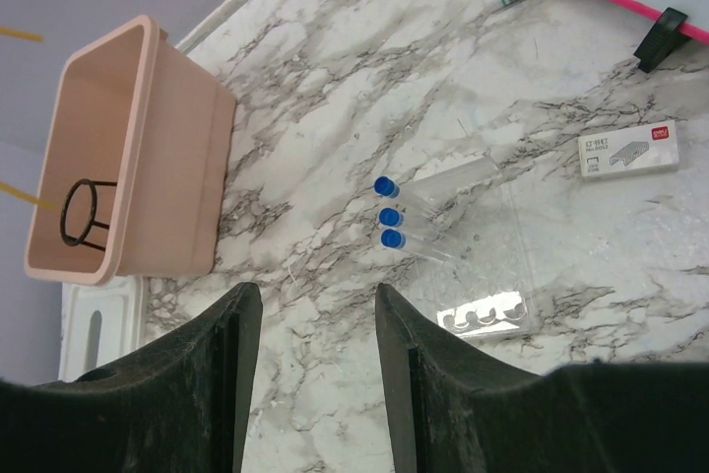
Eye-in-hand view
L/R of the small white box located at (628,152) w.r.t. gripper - Right
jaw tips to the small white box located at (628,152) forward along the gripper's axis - 14.6 centimeters
